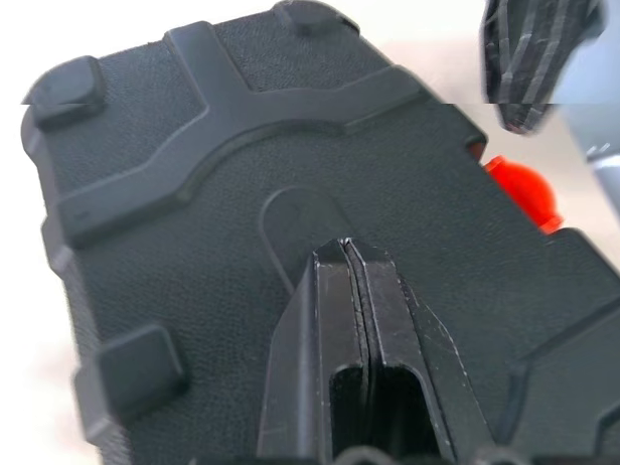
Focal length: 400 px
sensor-to-point at (237, 244) distance (inches)	3.9
closer to viewer the point at (563, 389) vs the point at (262, 151)	point at (563, 389)
the point at (334, 175) / the point at (563, 389) distance (inches)	2.9
the point at (334, 175) depth (inches)	4.4
